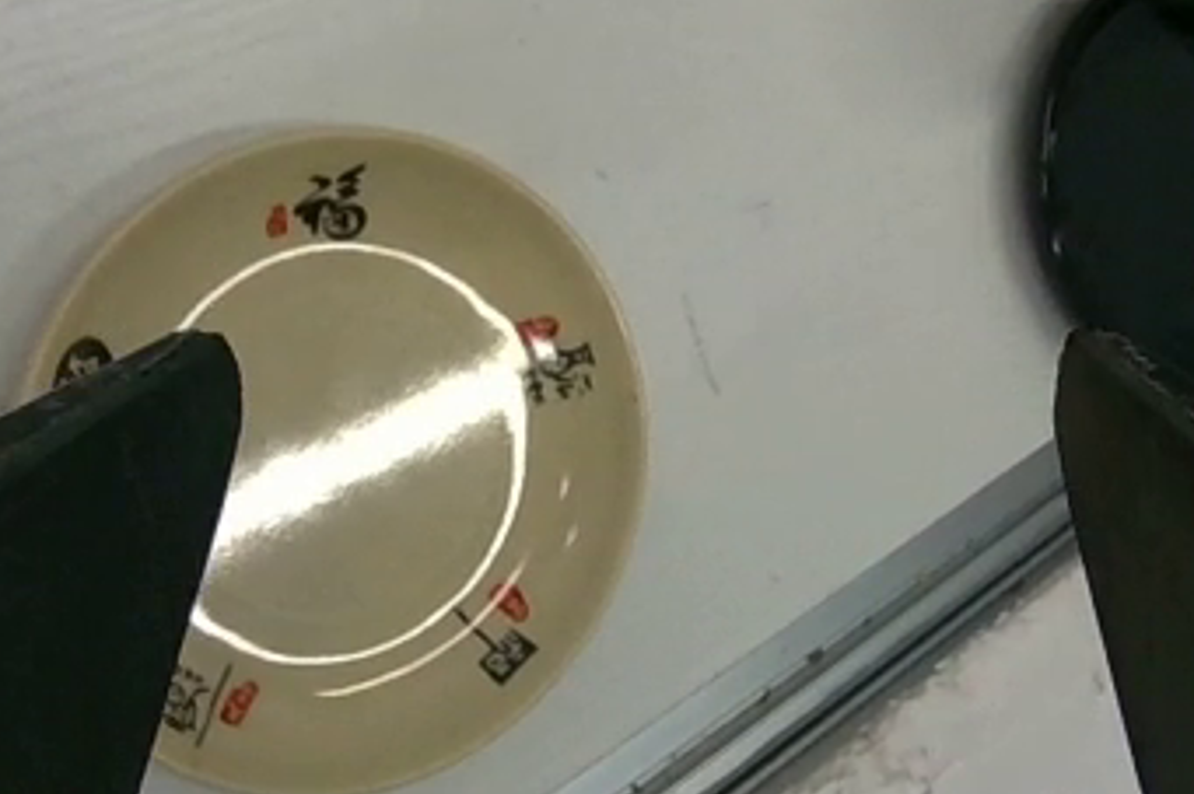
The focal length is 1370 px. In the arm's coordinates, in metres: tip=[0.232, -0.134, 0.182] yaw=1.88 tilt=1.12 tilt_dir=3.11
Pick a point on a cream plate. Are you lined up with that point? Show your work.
Cream plate: pixel (355, 456)
Spot straight below the gripper: (186, 376)
Offset right in the picture ≈ 0.039 m
Offset up in the picture ≈ -0.018 m
Picture right, in the arm's axes = (cos(yaw), sin(yaw)) = (cos(1.88), sin(1.88)) = (-0.304, 0.953)
Picture up, in the arm's axes = (-sin(yaw), cos(yaw)) = (-0.953, -0.304)
Move = offset right × picture right + offset up × picture up = 0.039 × (-0.304, 0.953) + (-0.018) × (-0.953, -0.304) = (0.005, 0.043) m
Goal = tip + move = (0.232, -0.134) + (0.005, 0.043) = (0.237, -0.091) m
Length of the move = √(0.005² + 0.043²) = 0.043 m
Lined up (within 0.02 m)? 0.043 ≥ 0.02, so no
